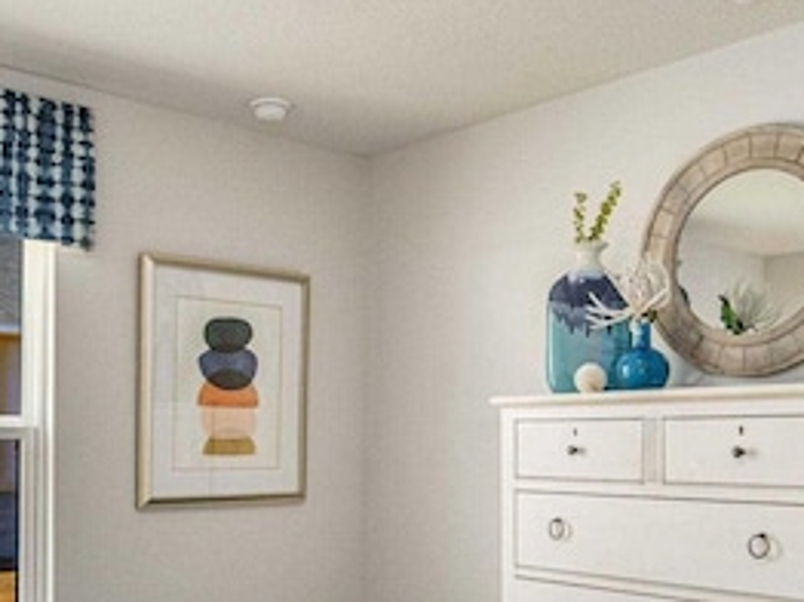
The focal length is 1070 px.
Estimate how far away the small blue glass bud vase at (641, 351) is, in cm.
298.4
